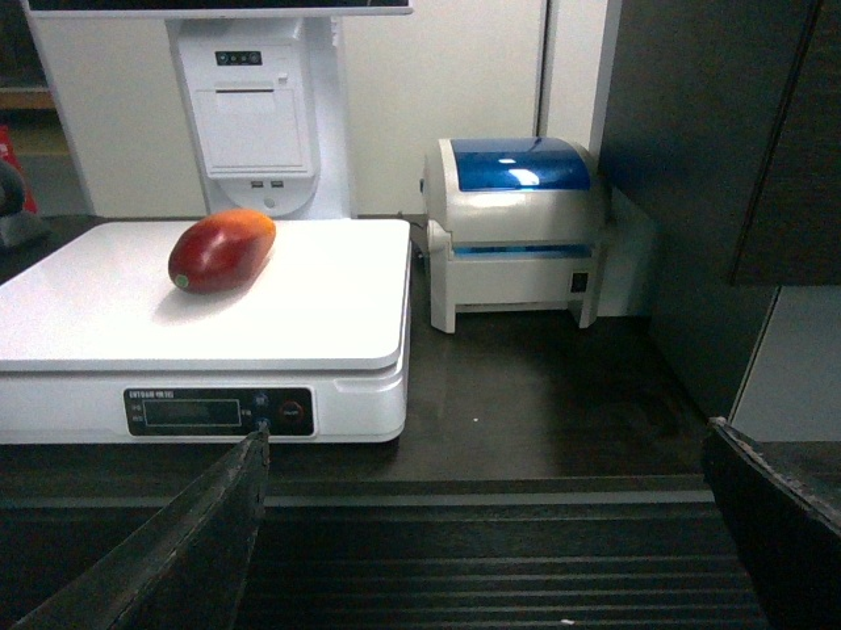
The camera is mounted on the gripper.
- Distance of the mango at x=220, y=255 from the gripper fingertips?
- About 35.8 cm.
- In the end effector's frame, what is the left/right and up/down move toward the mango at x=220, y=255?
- 17.5 cm to the left and 8.8 cm down.
